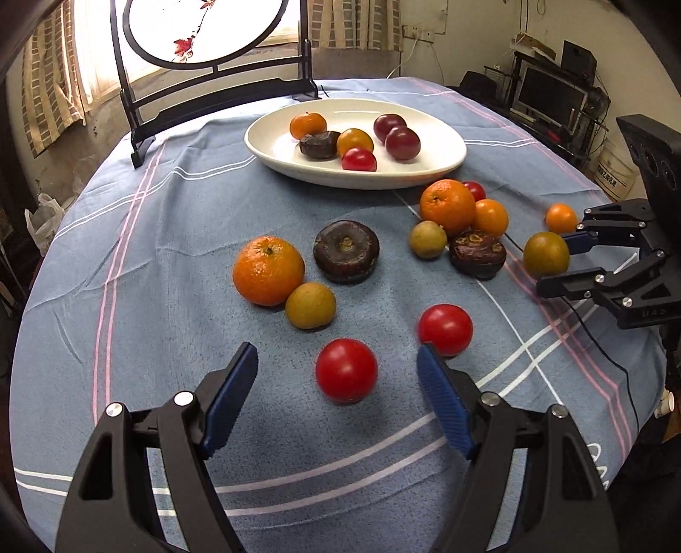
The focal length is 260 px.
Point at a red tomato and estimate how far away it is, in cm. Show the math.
Position in the image: (346, 369)
Endpoints: (314, 371), (378, 371)
Span in pixels = 378 − 314 = 64 px
True span ≈ 2.8 cm
Depth = focal length × true span / span in pixels = 260 × 2.8 / 64 = 11.4 cm
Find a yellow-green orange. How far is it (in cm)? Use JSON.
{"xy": [546, 254], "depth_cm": 13.1}
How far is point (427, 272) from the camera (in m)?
0.17
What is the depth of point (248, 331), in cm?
14.2
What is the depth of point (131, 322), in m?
0.14
